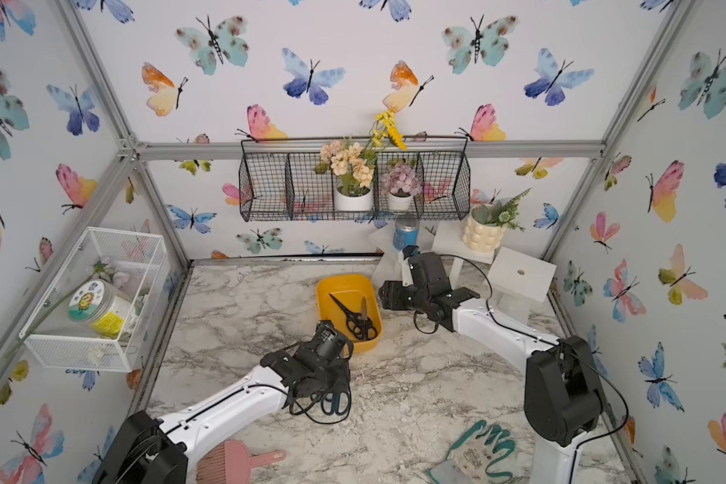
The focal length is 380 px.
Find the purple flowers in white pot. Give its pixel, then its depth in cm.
(400, 183), 90.0 cm
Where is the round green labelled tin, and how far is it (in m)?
(95, 303), 0.645 m
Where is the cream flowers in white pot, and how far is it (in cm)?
(352, 167), 82.3 cm
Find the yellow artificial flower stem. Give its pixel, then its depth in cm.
(386, 127), 83.3 cm
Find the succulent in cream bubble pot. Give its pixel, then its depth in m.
(485, 225), 0.878 m
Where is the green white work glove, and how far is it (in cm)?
(468, 462), 82.8 cm
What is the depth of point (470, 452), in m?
0.842
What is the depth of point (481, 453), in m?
0.840
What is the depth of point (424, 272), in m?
0.745
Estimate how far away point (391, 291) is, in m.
0.847
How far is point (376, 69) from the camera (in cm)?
84.5
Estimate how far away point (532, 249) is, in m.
1.230
